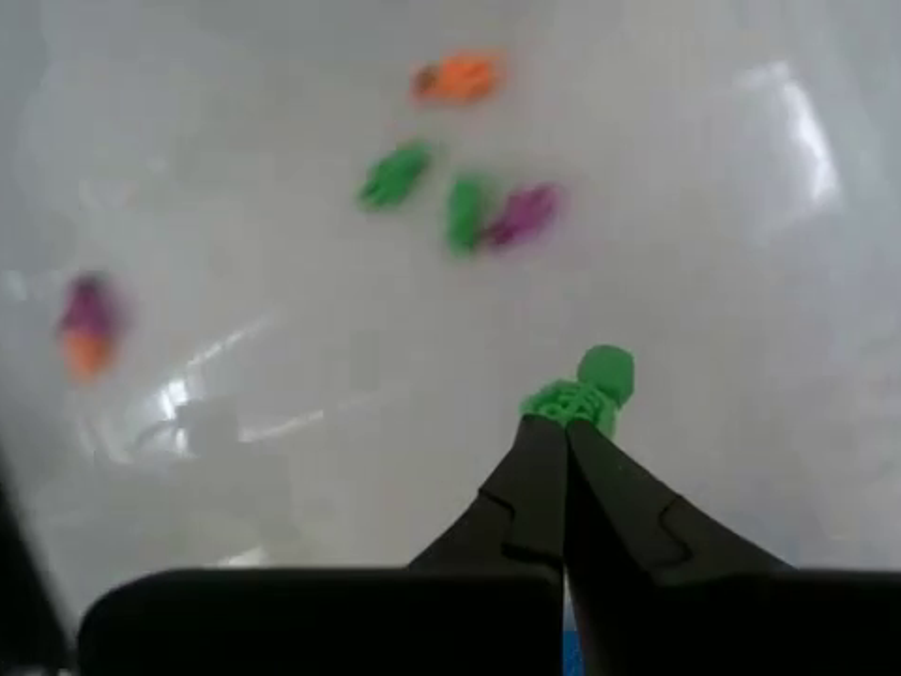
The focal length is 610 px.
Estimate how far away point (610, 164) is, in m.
0.237
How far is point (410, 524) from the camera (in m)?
0.277
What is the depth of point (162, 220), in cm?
30.6
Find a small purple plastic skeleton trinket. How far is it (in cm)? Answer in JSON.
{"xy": [534, 203], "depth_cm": 24.3}
